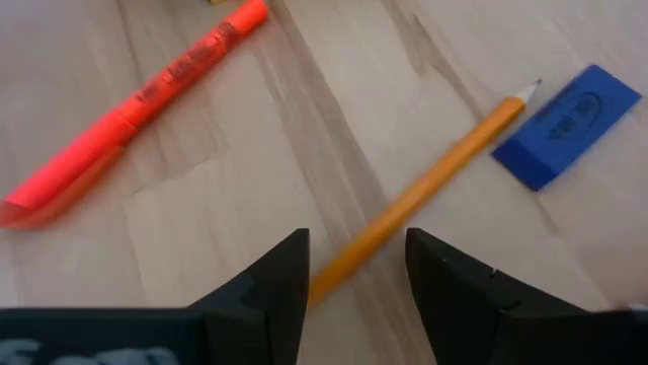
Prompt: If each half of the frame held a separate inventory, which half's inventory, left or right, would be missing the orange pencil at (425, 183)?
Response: Left

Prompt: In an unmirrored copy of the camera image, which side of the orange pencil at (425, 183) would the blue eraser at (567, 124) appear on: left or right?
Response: Right

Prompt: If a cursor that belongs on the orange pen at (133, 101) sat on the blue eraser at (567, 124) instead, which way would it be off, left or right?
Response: Right

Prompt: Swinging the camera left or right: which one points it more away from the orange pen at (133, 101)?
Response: Right

